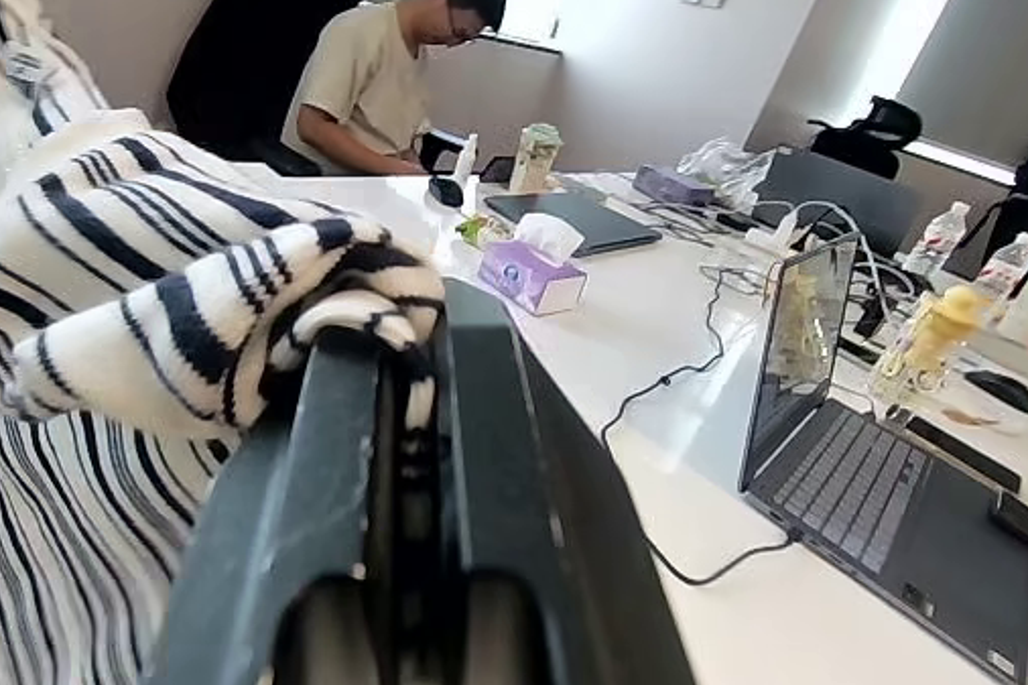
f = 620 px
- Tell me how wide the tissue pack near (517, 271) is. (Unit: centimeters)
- 8.1 cm
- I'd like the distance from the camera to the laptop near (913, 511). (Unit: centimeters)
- 69.3 cm
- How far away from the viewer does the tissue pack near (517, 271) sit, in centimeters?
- 92.0 cm
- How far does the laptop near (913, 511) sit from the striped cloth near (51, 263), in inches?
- 35.3 in
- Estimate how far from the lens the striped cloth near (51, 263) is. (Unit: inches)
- 3.7 in
